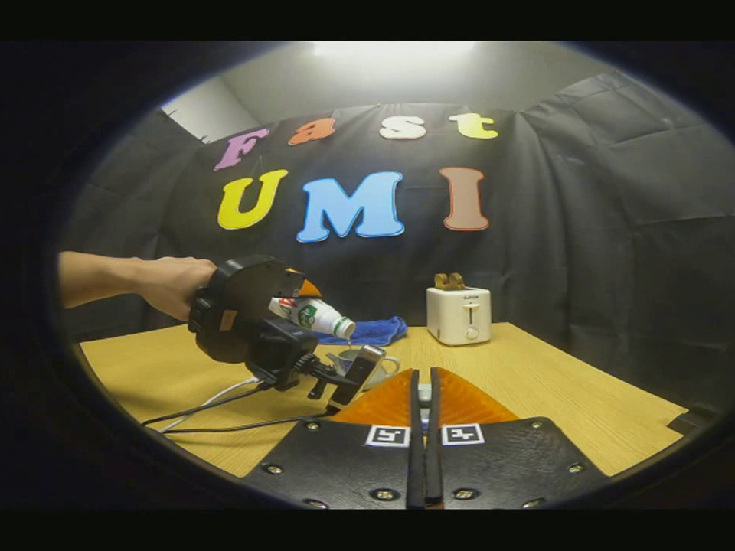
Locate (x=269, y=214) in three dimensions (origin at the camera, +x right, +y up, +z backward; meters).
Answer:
(-0.394, 0.267, -0.867)

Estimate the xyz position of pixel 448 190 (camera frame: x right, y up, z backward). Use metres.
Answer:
(0.264, 0.332, -0.745)

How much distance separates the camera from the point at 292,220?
33.31 inches

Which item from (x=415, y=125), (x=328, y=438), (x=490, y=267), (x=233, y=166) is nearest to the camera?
(x=328, y=438)

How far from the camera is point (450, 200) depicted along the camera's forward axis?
74.0cm

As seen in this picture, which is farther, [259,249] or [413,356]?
[259,249]

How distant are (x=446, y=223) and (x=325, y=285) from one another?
1.516ft

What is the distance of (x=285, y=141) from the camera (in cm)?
92.8

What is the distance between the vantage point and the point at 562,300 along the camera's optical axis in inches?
20.27

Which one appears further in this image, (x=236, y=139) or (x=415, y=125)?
(x=236, y=139)

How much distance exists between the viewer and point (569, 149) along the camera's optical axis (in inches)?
19.71

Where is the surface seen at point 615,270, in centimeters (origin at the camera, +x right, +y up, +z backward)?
(61.2, 2.2, -35.9)

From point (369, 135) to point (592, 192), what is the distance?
86.7 centimetres

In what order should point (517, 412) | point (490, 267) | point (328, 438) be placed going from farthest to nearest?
point (490, 267) → point (517, 412) → point (328, 438)

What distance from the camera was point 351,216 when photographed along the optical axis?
0.799 metres

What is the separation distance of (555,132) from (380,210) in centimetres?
79.0

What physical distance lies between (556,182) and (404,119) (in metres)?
0.692

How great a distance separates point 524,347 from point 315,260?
69.2 centimetres

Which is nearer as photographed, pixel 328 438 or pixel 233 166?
pixel 328 438

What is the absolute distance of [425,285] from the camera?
748 millimetres

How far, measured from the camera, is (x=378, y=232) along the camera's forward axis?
2.548ft

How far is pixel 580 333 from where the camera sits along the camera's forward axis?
1.425 ft

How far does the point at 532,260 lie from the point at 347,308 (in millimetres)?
625
